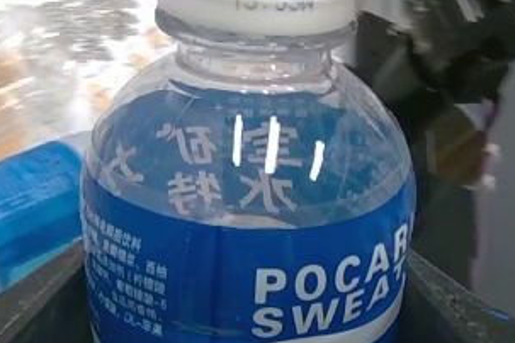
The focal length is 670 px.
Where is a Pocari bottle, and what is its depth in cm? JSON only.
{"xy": [250, 184], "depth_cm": 9.9}
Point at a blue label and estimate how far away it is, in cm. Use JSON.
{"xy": [22, 197], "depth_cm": 31.5}
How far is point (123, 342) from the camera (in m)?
0.112
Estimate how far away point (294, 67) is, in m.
0.104
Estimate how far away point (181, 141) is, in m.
0.103
